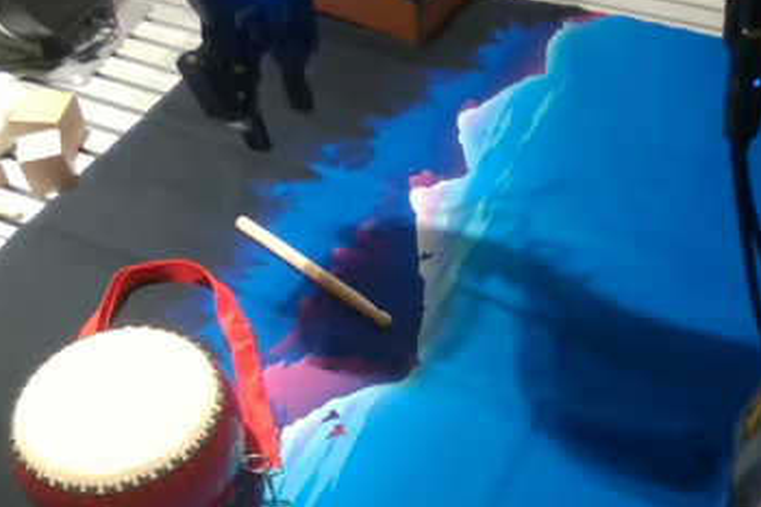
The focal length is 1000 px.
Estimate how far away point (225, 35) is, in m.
0.74
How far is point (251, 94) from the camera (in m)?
0.78
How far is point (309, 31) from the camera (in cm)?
81.6
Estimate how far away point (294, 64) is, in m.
0.82
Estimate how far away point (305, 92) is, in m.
0.83
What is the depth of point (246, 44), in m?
0.75
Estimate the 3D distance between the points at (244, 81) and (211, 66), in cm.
3.8
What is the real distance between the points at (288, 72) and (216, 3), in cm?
11.7
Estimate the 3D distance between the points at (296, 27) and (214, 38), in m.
0.11
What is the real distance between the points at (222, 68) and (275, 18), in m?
0.06
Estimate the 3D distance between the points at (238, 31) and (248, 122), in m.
0.07
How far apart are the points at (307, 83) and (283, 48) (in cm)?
4.0
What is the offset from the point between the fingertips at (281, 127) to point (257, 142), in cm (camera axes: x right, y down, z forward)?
-1.5, 1.8, -3.1
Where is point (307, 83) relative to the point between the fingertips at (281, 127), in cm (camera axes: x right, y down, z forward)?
2.2, -3.5, -0.4
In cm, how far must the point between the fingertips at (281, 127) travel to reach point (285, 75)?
4.3
